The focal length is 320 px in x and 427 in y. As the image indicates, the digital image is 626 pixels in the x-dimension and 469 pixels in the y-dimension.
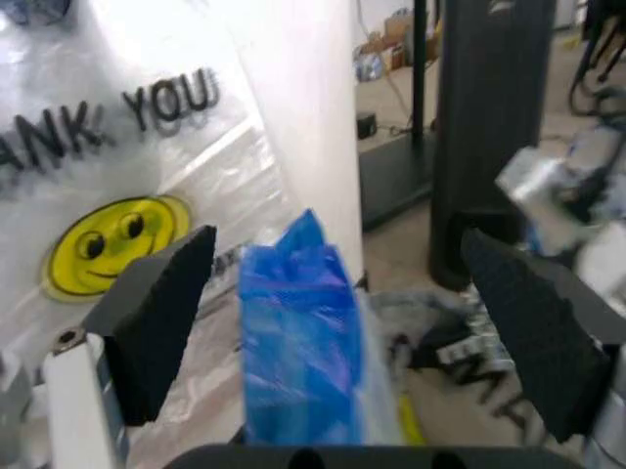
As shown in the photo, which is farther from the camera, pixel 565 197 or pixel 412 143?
pixel 412 143

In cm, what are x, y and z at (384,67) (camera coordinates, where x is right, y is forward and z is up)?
(92.8, 396.4, 159.1)

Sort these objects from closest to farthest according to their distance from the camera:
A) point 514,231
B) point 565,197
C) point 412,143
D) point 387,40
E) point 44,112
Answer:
point 565,197 < point 44,112 < point 514,231 < point 412,143 < point 387,40

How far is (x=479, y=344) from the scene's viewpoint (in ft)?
0.71

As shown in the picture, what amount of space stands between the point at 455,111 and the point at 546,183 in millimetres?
550

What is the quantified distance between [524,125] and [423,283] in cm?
35.8

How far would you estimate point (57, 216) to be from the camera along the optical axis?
266 millimetres

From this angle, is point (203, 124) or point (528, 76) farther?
point (528, 76)

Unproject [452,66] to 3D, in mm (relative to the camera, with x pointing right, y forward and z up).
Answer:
(293, 653, 264)

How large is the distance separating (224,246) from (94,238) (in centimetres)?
12.3

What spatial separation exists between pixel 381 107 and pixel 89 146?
243.5cm

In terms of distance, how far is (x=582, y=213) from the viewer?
0.18 m

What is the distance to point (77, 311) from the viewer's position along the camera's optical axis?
0.28 metres

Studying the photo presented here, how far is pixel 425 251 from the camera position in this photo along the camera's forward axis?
37.54 inches

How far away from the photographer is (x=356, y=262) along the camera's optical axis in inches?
30.40

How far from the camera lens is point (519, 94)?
623mm

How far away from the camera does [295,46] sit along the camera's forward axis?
1.668ft
